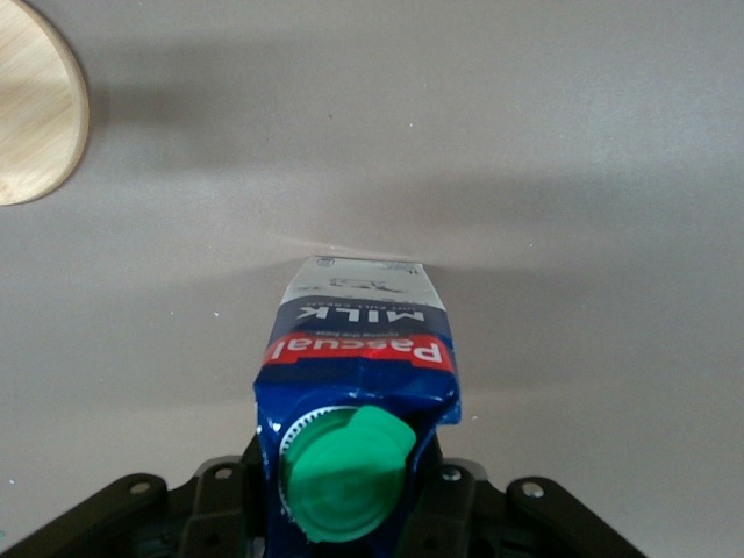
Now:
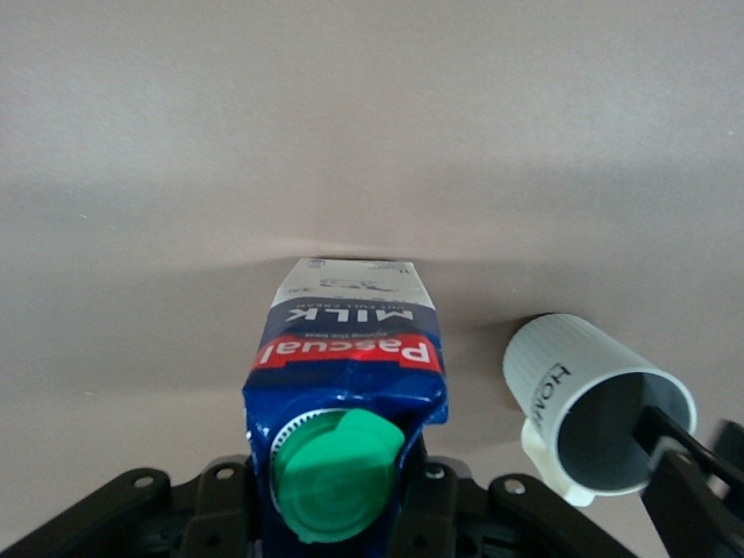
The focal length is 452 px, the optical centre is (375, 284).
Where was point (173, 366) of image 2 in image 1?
[566, 386]
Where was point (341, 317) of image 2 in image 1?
moved
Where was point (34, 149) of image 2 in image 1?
[475, 168]
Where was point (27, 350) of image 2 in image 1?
hidden
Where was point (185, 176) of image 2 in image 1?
[618, 191]
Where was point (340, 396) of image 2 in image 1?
moved
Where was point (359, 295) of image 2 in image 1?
moved
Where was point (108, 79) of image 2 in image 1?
[562, 96]
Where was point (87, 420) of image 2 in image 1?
[468, 443]
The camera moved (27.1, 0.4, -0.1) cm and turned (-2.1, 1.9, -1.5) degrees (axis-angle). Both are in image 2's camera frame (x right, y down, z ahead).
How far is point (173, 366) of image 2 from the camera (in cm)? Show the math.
Same point in image 1: (566, 386)
Lens distortion: small
Without the rotation = (566, 386) rotated by (2.1, -1.9, 1.5) degrees = (545, 372)
Parallax in x = 545 − 173 = 372 px
Pixels from centre = 545 − 375 = 170 px
Depth = (focal length × move right − pixels from centre × move ahead) ÷ parallax = (452 × 27.1 − 170 × (-0.1)) ÷ 372 = (12249.2 − (-17)) ÷ 372 = 12266.2 ÷ 372 = 33.0 cm
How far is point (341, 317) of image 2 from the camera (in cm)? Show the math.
Same point in image 1: it moved, so can't triangulate
Estimated depth ≈ 15.9 cm
